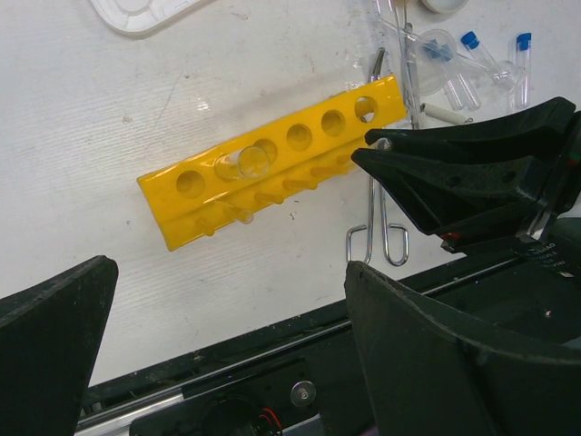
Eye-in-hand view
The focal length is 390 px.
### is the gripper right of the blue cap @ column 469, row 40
No.

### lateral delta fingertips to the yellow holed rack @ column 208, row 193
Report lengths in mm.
For the yellow holed rack @ column 208, row 193: 23 mm left.

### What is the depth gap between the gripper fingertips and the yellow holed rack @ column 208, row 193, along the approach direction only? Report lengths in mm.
131 mm from the fingertips.

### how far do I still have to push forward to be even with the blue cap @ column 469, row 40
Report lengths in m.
Still 0.353 m.

